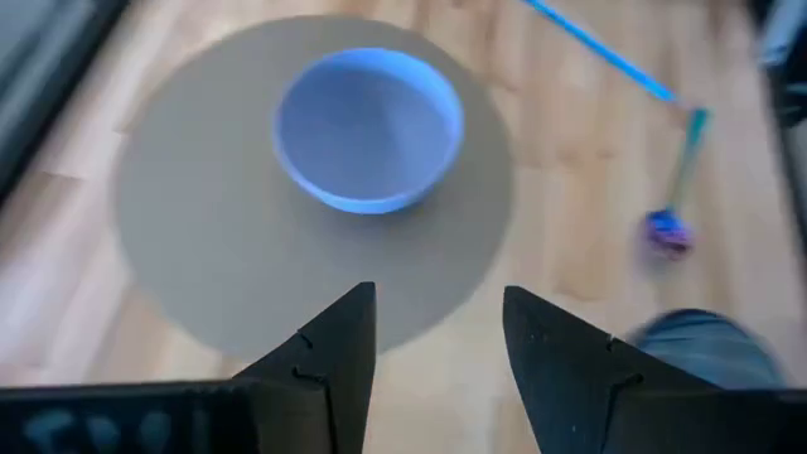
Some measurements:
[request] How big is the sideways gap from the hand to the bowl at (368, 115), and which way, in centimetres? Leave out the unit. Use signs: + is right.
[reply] -4.9
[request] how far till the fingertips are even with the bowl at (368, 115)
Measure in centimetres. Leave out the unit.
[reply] 31.4
